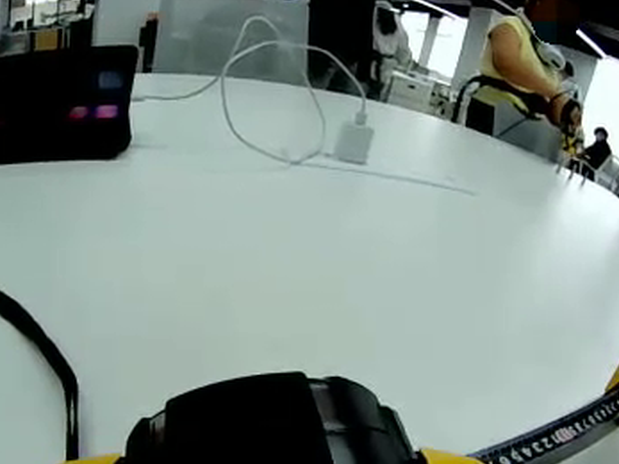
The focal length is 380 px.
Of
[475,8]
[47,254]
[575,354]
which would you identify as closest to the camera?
[47,254]

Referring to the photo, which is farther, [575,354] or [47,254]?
[575,354]

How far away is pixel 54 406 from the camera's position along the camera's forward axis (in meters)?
0.14

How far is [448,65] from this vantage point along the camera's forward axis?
573.9 centimetres

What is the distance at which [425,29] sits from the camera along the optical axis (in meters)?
5.88

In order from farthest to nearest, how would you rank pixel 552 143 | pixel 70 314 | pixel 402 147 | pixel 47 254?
pixel 552 143
pixel 402 147
pixel 47 254
pixel 70 314

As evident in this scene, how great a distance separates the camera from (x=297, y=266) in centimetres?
28.1

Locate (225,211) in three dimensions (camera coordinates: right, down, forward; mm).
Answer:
(-74, -19, 329)

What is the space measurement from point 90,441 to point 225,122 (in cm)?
52.5

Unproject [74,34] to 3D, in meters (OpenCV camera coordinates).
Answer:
(-3.202, -2.960, 4.078)

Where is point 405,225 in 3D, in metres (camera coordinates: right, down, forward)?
(0.101, -0.008, 0.389)

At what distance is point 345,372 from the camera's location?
0.20 meters

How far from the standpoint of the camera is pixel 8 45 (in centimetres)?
370.1

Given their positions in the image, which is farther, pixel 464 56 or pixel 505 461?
pixel 464 56

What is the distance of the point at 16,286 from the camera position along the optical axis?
0.649 feet

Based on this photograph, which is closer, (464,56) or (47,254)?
(47,254)

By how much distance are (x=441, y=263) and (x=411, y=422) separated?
0.19 meters

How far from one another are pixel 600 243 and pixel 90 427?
84.6 centimetres

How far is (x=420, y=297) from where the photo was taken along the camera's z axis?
285 millimetres

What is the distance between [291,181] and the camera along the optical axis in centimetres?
42.0

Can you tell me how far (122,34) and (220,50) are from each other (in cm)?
438.6

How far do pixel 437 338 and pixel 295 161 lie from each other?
29.9 cm

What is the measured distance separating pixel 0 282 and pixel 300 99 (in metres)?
0.78
